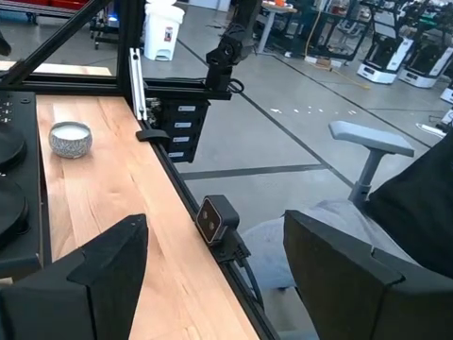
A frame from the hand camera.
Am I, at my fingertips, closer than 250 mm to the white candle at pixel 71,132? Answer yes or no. no
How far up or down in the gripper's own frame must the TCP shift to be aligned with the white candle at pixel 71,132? down by 47 mm
